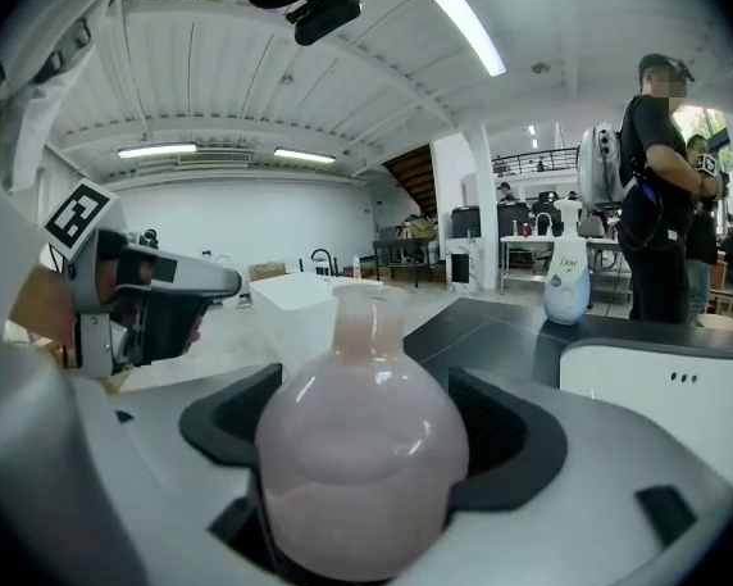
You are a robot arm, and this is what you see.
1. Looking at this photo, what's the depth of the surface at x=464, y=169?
3.32 m.
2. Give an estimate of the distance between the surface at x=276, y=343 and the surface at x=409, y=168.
4.17 m.
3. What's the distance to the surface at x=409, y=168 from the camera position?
3.67 m.
